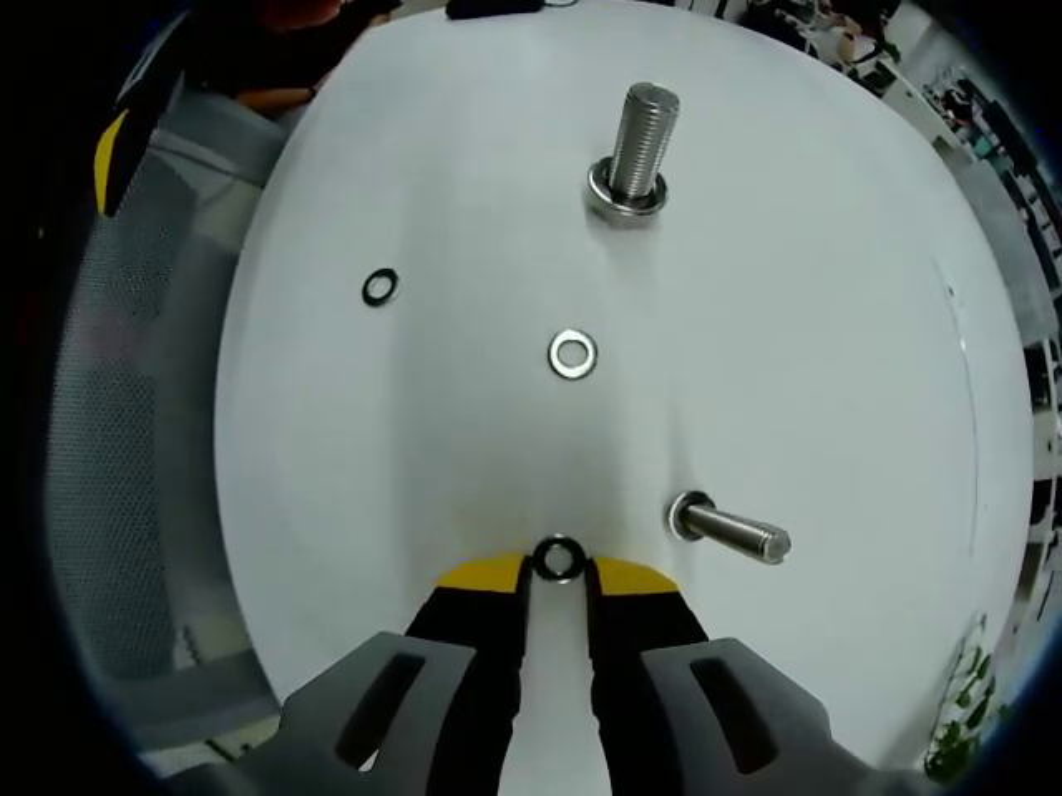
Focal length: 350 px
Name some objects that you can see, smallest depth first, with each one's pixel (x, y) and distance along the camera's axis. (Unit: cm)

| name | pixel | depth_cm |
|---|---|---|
| silver metal bolt | [692, 516] | 10.9 |
| silver metal bolt | [629, 183] | 11.9 |
| black object | [579, 559] | 11.9 |

